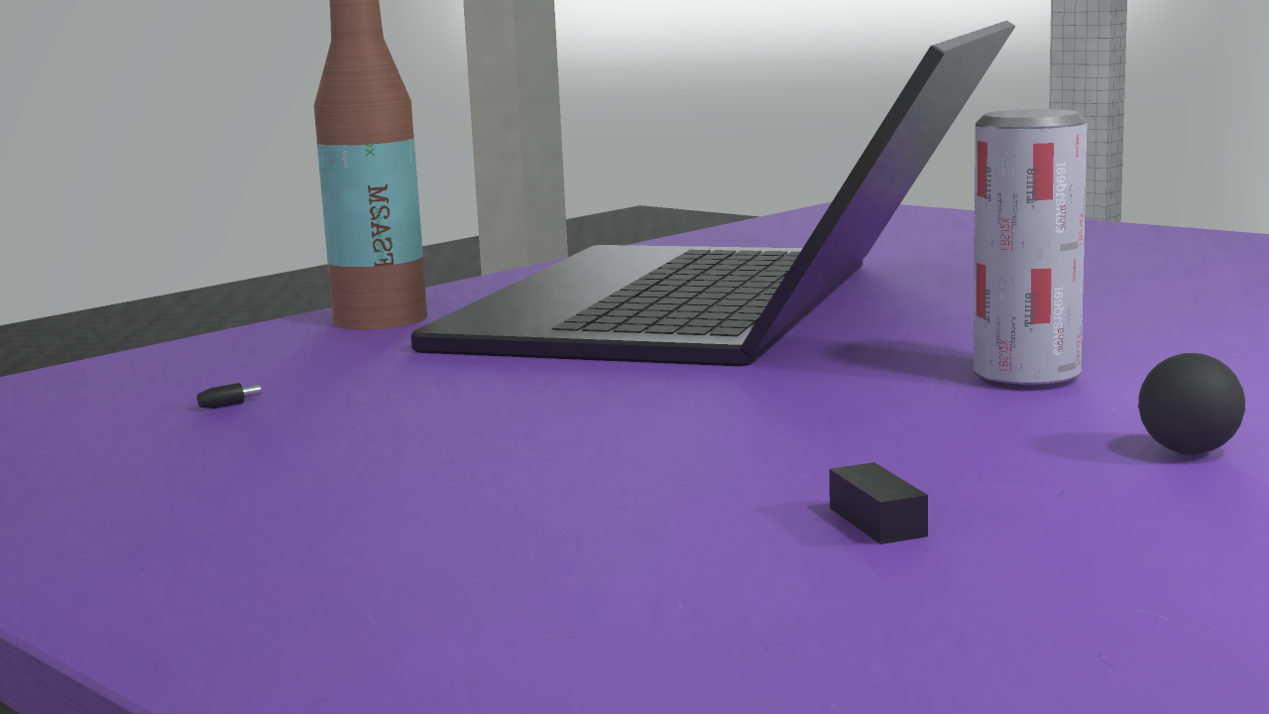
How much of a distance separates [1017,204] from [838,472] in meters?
0.21

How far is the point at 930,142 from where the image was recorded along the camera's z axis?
1.02 metres

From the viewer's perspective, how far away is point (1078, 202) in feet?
2.52

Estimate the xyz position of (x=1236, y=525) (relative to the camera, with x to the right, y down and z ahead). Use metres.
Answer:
(0.224, 0.062, 0.588)

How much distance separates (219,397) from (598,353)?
8.10 inches

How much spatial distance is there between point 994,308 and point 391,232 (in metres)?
0.39

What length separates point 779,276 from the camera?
1037 millimetres

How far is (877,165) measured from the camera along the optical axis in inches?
32.44

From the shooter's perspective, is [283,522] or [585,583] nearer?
[585,583]

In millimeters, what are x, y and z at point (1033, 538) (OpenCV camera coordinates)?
(147, 67, 583)

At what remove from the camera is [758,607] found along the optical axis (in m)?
0.53

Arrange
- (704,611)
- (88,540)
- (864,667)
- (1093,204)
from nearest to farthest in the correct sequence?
(864,667), (704,611), (88,540), (1093,204)

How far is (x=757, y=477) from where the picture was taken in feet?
2.19

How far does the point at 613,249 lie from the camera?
1.17 meters

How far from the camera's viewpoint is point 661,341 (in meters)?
0.87

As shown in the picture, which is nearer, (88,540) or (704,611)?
(704,611)

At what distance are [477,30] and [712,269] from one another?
3.633ft

